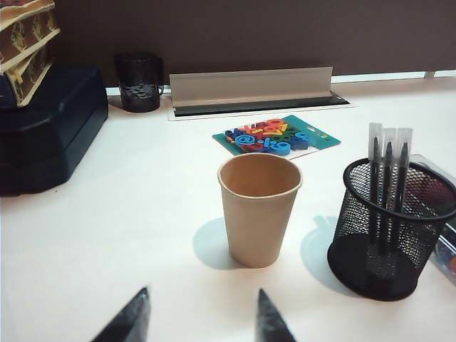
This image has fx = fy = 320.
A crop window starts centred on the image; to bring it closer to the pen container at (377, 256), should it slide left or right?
right

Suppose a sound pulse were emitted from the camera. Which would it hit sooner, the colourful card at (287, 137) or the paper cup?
the paper cup

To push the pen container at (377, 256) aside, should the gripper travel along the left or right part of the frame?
right

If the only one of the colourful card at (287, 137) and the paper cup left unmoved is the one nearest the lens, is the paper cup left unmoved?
yes

